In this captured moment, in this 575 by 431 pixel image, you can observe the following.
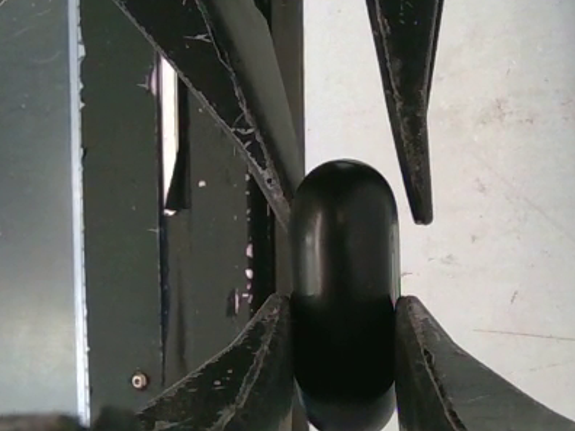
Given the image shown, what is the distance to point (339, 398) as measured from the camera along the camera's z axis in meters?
0.136

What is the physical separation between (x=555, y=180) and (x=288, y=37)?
0.561 ft

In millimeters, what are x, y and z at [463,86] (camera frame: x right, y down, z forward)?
(92, -67, 319)

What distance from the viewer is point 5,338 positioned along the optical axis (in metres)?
0.446

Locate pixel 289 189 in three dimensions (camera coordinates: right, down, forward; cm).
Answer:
(0.1, -0.6, 15.8)

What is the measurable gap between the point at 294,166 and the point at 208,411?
0.288ft

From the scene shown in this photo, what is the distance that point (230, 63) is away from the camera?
137 millimetres

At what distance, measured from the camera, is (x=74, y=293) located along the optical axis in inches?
16.53

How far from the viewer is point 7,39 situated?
17.44 inches

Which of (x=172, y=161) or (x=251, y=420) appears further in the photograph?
(x=172, y=161)

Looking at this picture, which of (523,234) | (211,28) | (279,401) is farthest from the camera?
(523,234)

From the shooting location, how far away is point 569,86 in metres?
0.297

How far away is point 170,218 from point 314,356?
0.267 metres

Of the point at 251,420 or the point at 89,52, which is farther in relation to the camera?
the point at 89,52

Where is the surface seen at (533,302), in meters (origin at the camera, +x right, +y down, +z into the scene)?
(0.124, 0.044, 0.304)

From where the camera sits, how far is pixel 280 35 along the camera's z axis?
14.55 inches

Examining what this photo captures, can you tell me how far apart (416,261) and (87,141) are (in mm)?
225

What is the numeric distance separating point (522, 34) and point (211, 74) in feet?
0.733

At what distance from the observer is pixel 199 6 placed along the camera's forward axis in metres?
0.128

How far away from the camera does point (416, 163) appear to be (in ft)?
0.491

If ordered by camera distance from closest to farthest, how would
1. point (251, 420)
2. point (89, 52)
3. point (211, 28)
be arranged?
point (251, 420) < point (211, 28) < point (89, 52)

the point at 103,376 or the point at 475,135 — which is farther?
the point at 103,376

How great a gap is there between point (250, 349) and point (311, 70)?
0.269 metres
